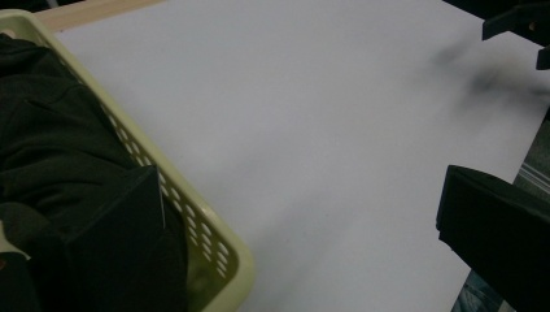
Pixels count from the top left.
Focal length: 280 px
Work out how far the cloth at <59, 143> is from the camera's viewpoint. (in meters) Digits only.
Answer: 0.173
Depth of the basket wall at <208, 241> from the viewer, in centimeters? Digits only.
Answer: 17.5
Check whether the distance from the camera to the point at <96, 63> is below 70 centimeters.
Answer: Yes.
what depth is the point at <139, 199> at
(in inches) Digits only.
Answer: 3.0
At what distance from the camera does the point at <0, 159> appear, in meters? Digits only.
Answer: 0.178
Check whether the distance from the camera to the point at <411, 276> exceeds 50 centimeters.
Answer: No.
